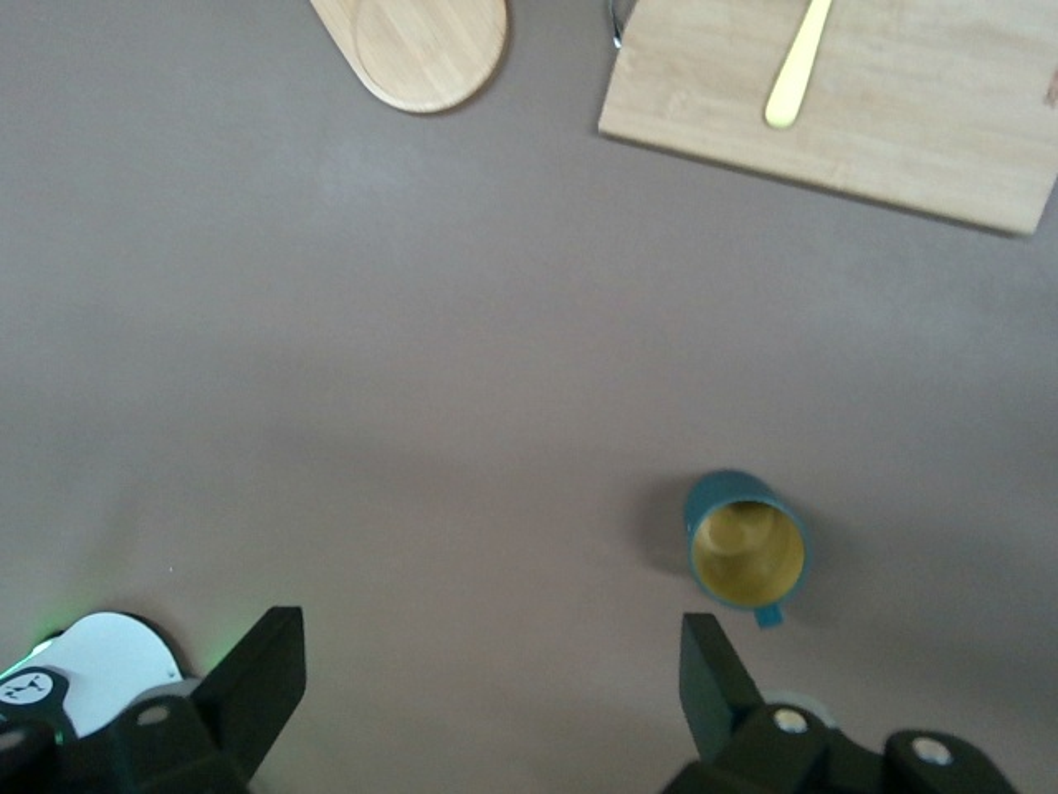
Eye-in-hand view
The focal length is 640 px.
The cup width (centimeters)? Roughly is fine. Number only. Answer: 10
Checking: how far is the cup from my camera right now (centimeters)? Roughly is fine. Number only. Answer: 52
